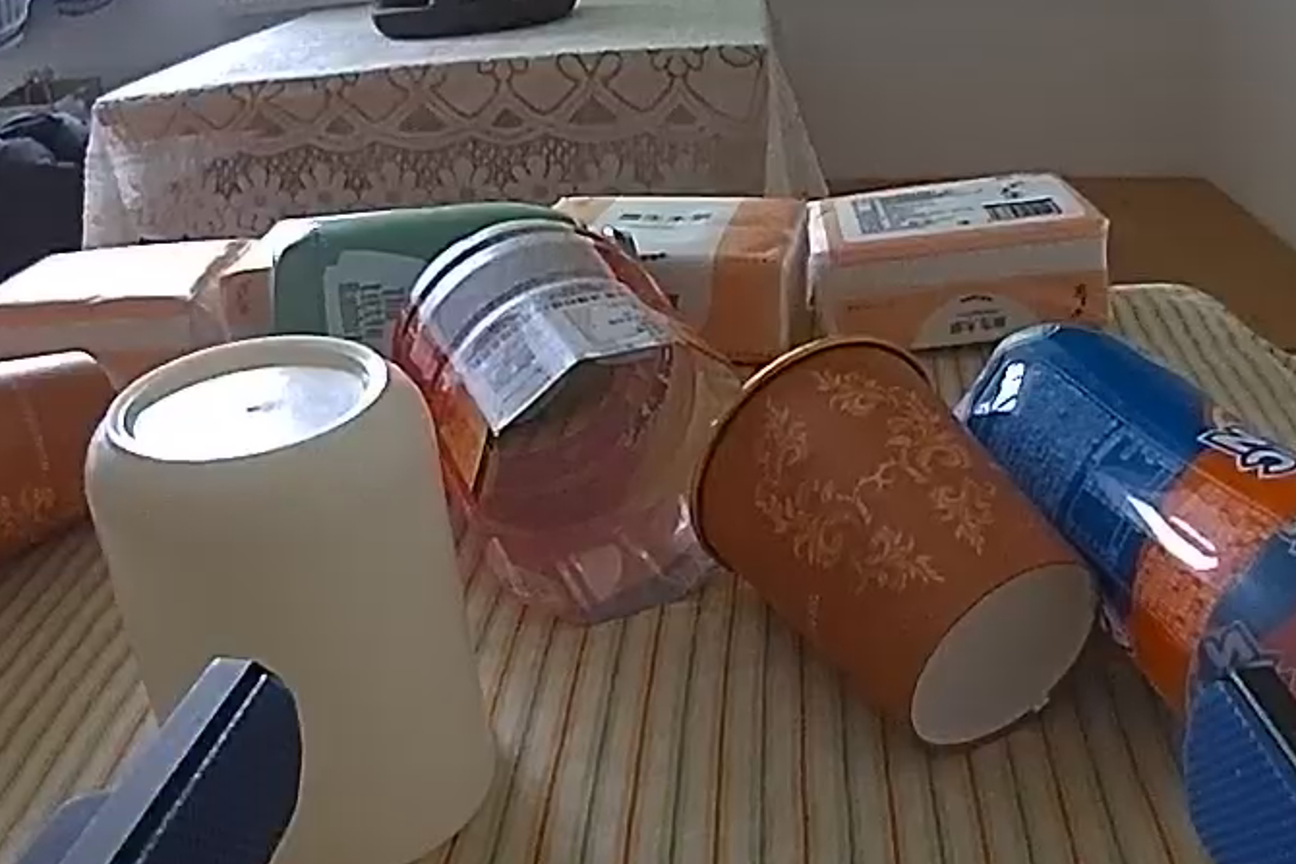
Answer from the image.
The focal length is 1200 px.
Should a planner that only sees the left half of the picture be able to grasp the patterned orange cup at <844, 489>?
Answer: No.
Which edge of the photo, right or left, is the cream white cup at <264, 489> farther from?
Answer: Right.
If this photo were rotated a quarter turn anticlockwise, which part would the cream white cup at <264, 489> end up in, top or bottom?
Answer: Bottom.
